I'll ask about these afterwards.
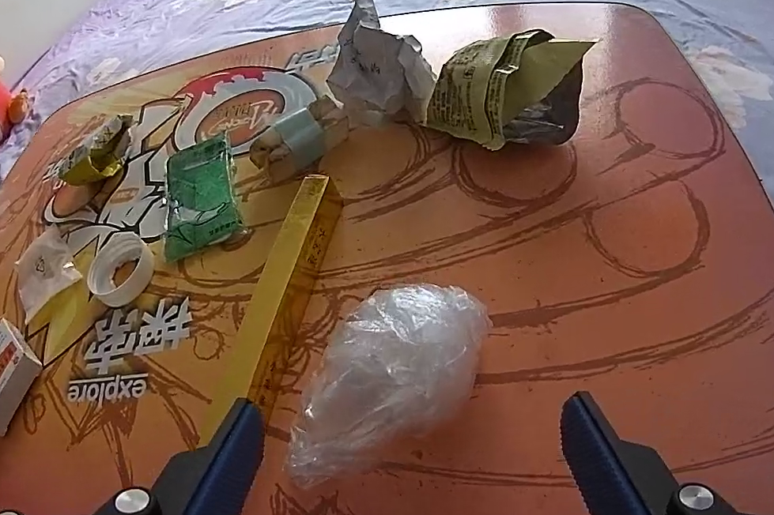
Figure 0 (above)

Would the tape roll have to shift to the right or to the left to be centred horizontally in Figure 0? Right
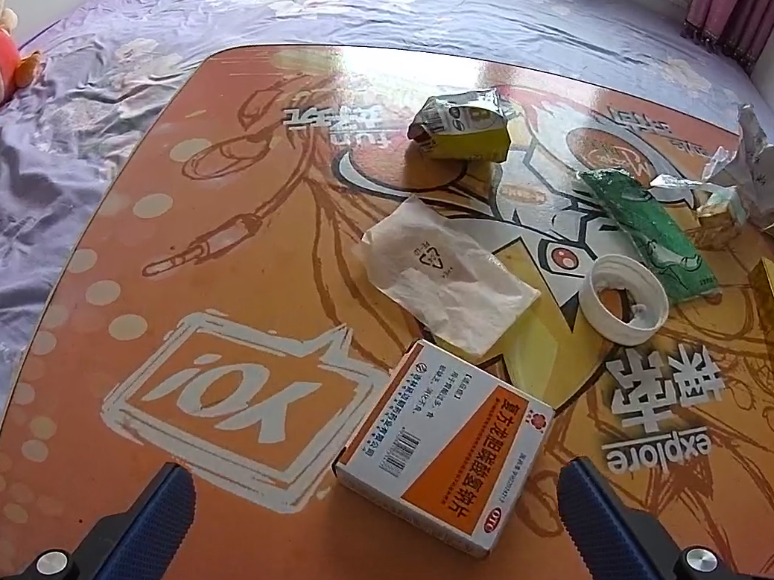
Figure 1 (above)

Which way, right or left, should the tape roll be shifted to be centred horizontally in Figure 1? Left
